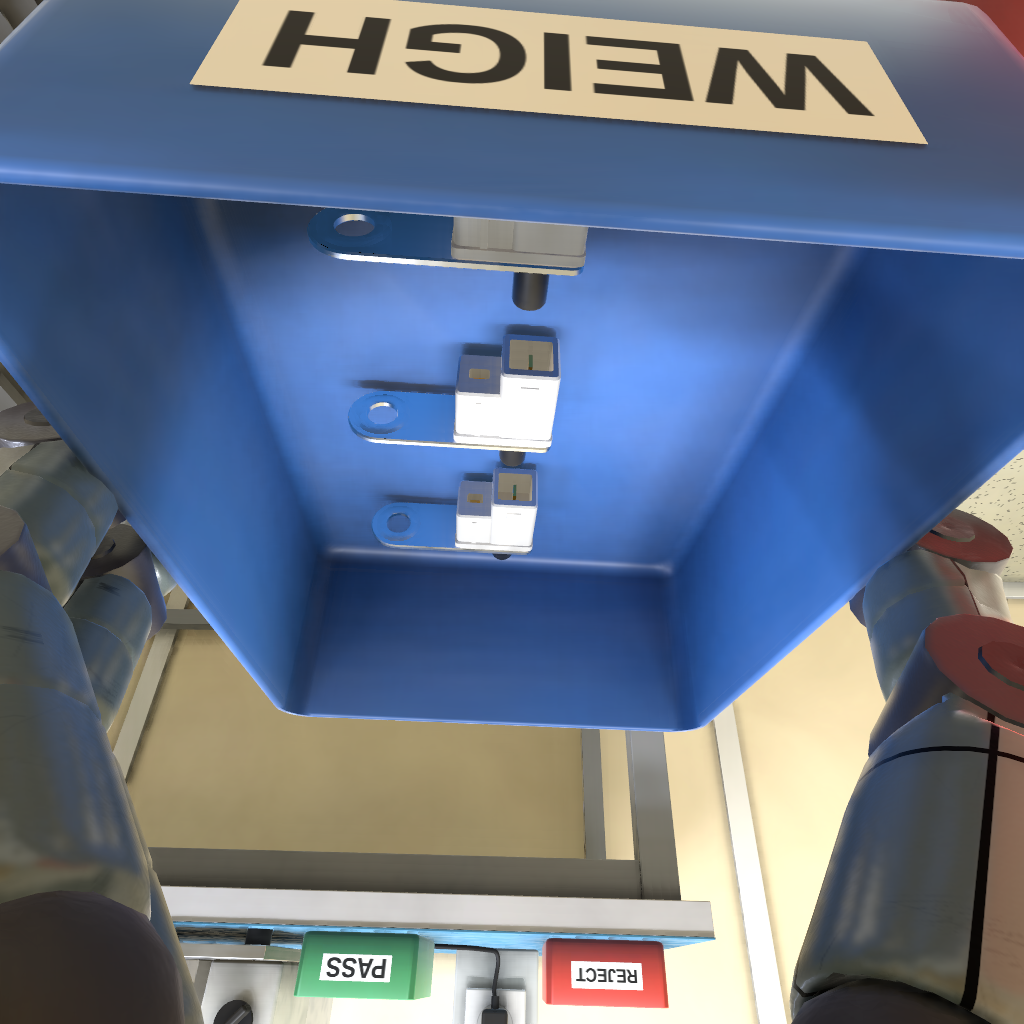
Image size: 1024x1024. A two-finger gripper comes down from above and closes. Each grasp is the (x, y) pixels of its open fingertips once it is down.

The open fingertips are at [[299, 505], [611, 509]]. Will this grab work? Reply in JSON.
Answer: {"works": false, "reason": "blocked"}

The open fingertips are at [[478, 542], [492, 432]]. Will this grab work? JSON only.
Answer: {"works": true}

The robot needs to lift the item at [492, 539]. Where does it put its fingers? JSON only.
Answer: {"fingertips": [[405, 475], [592, 496]]}

